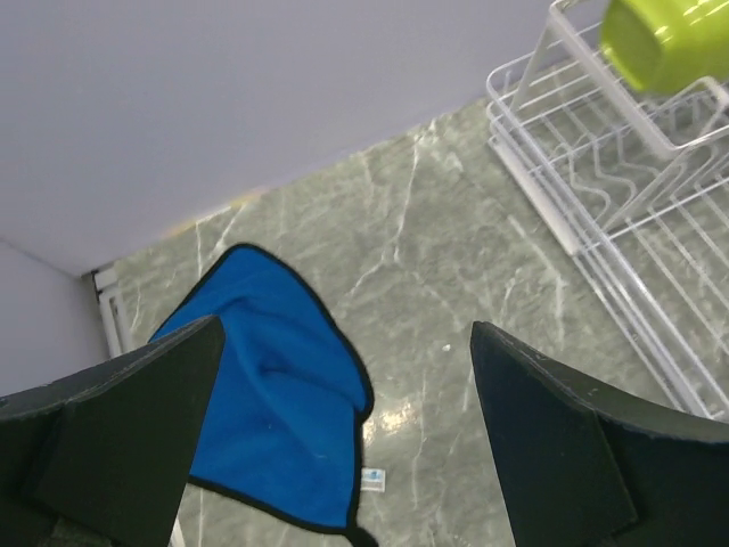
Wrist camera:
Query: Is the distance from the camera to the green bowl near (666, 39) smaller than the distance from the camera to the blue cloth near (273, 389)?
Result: yes
